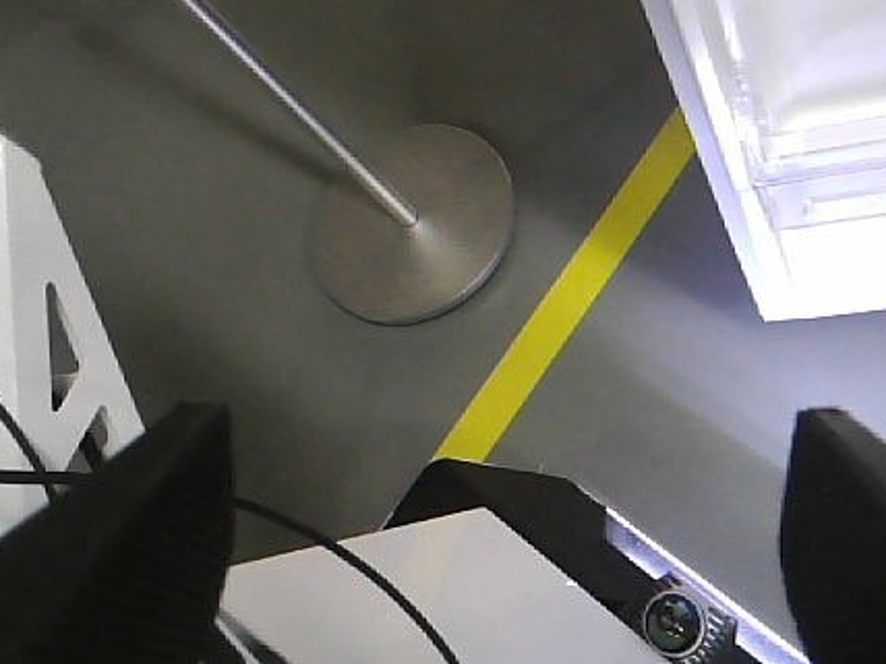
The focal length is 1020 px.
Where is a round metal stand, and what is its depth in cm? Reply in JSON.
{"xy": [396, 276], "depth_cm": 130.9}
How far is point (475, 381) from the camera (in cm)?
120.8
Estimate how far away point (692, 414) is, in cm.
107.9
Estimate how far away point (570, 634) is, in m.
0.72
